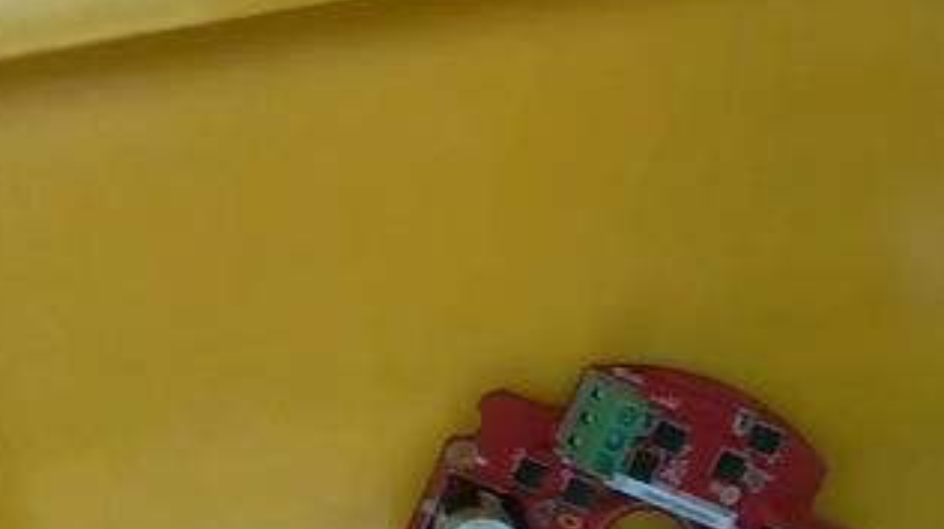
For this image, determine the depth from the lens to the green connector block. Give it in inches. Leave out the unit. 8.7
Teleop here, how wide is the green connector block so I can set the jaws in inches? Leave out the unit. 0.5
